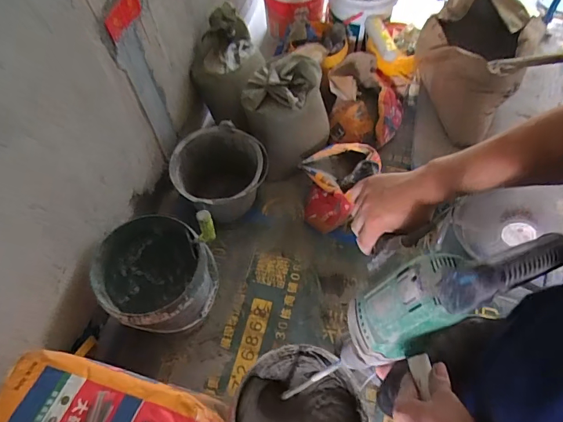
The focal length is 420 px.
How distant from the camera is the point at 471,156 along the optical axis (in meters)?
0.506

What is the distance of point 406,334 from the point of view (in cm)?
49.2

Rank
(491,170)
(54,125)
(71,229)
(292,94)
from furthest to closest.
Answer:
(292,94), (71,229), (54,125), (491,170)

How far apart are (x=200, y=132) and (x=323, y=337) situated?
2.718ft

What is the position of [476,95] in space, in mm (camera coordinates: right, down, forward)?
(683, -402, 1431)

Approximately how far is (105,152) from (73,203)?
0.557 ft

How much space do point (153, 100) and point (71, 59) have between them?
0.444 meters

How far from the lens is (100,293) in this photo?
3.722ft

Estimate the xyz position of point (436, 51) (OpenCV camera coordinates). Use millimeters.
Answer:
(555, -571, 1471)

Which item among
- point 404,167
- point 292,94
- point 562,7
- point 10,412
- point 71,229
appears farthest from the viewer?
point 562,7

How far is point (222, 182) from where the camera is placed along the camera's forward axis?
1.534 metres

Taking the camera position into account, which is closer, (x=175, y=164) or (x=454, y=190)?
(x=454, y=190)

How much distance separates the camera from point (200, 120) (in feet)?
5.431

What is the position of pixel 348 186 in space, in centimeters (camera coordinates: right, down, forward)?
(23.5, -8.6, 145.6)

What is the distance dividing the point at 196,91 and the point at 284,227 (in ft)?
1.990

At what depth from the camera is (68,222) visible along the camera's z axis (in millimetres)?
1093

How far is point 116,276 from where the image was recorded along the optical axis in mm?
1186

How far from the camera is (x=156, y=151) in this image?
146.5cm

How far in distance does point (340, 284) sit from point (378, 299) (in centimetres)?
96.5

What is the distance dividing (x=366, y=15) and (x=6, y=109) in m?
1.418

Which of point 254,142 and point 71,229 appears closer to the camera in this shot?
point 71,229

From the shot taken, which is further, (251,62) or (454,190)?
(251,62)

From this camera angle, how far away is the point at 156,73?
4.458 ft
